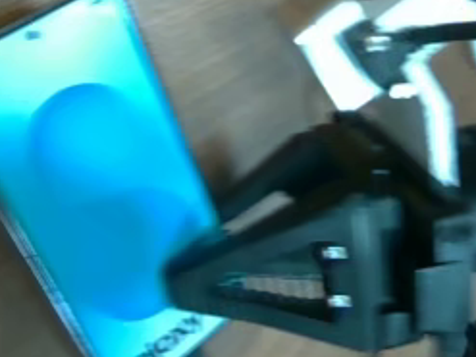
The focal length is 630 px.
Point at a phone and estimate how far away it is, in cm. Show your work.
Pixel: (51, 97)
Opposite edges: (14, 240), (190, 152)
Apparent span = √((190 − 14)² + (240 − 152)²) = 197 px
True span ≈ 6.9 cm
Depth = focal length × true span / apparent span = 630 × 6.9 / 197 = 22.1 cm
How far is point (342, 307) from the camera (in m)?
0.220
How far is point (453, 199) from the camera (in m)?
0.201
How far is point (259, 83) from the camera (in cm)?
31.0
